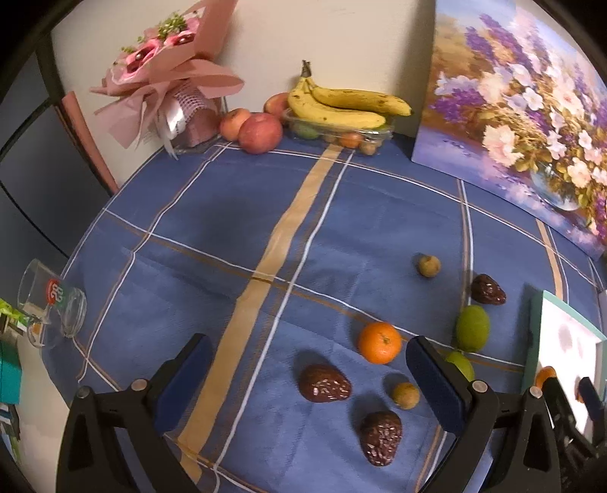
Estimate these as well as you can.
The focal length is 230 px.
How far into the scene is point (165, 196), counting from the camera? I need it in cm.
Roughly 32.7 cm.
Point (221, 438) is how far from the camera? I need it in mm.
Roughly 164 mm.
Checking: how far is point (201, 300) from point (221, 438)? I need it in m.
Roughly 0.147 m.
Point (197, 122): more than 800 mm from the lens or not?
No.
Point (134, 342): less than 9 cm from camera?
No.
